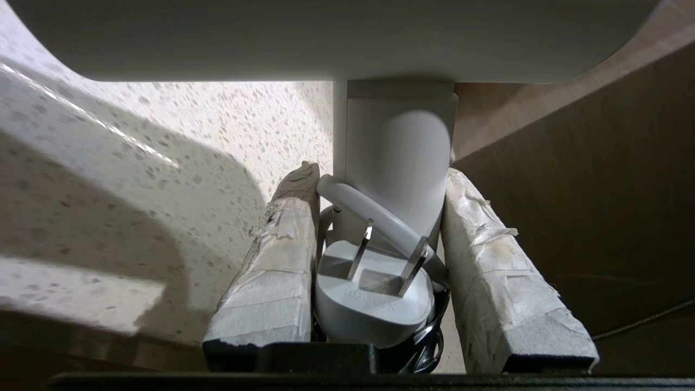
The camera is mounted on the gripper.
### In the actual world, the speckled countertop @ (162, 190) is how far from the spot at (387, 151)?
approx. 4.1 in

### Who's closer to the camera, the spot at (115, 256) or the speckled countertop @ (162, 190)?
the spot at (115, 256)

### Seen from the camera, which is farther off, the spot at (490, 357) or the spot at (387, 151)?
the spot at (387, 151)

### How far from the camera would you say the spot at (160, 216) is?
approx. 5.6 in

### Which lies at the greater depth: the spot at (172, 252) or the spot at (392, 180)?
the spot at (172, 252)

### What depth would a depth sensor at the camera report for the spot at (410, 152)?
approx. 3.8 in

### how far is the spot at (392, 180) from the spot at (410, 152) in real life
approx. 0.4 in

